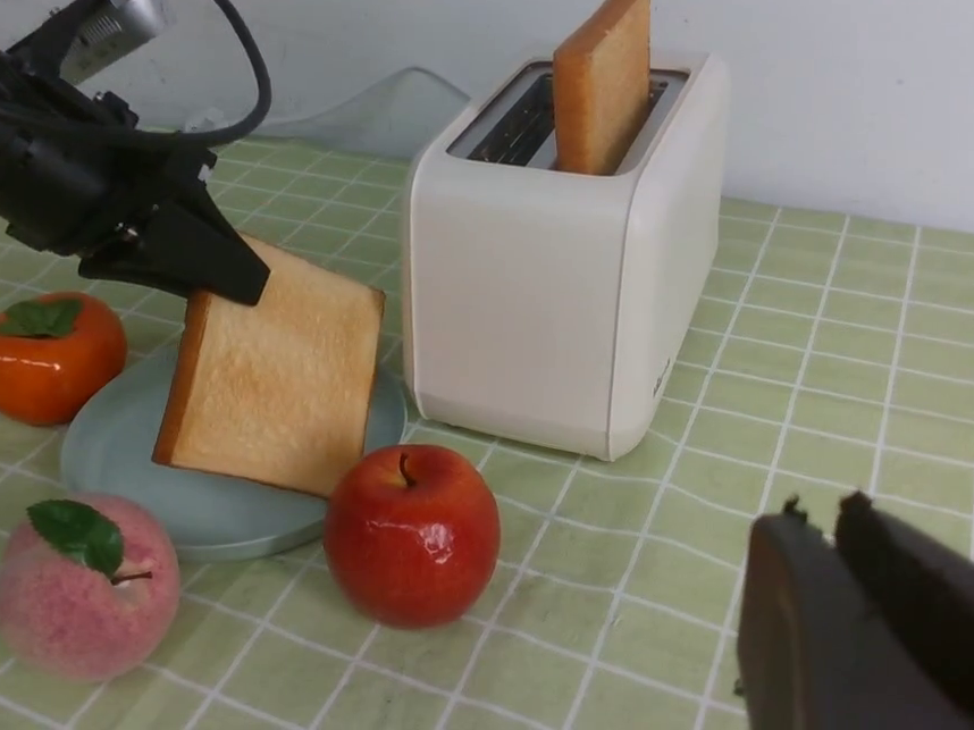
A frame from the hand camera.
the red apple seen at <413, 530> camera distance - 42.5cm
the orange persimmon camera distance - 57.5cm
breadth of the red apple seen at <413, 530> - 7.6cm
